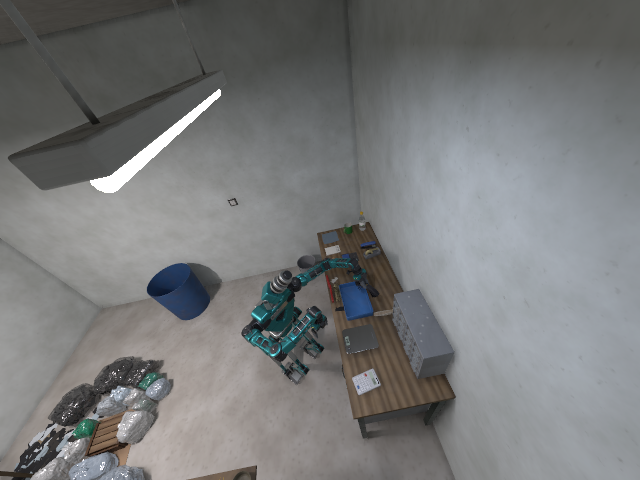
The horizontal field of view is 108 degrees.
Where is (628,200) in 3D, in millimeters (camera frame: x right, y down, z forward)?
(534, -68, 404)

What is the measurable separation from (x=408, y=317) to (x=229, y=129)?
2.083m

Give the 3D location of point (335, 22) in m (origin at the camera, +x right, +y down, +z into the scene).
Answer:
(0.114, -1.603, 1.719)

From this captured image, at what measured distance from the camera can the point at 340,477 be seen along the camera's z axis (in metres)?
1.689

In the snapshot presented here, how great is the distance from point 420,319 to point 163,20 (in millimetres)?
2567

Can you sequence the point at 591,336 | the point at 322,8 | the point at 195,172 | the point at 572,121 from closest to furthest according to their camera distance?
the point at 572,121 → the point at 591,336 → the point at 322,8 → the point at 195,172

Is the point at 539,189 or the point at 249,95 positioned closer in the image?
the point at 539,189

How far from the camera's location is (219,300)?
10.169ft

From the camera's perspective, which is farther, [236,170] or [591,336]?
[236,170]

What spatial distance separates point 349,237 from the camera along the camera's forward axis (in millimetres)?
2386

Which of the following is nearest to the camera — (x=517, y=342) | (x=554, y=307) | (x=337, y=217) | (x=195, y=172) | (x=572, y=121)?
(x=572, y=121)

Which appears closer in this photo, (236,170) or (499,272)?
(499,272)

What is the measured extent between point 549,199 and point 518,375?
596 mm

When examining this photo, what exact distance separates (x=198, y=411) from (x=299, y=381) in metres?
0.968

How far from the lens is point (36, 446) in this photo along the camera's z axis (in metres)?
2.171

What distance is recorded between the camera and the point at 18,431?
2288mm

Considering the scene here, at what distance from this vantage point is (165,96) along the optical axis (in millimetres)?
361

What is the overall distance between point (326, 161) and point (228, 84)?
1.052 metres

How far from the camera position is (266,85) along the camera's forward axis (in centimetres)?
191.0

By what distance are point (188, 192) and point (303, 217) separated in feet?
4.081

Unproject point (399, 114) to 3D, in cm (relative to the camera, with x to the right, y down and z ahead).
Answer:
(41.5, -65.6, 121.9)

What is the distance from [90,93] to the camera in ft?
5.891

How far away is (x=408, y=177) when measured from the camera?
1.278m
